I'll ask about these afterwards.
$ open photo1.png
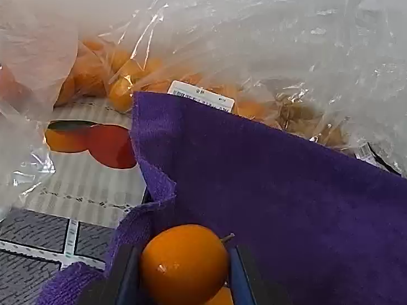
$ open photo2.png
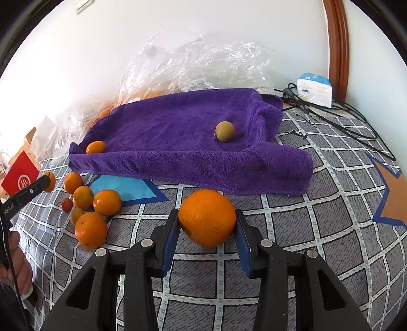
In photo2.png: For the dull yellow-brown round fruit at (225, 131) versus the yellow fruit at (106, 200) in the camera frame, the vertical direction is up.
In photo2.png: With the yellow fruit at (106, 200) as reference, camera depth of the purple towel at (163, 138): farther.
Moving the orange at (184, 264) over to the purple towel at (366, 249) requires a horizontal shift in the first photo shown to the right.
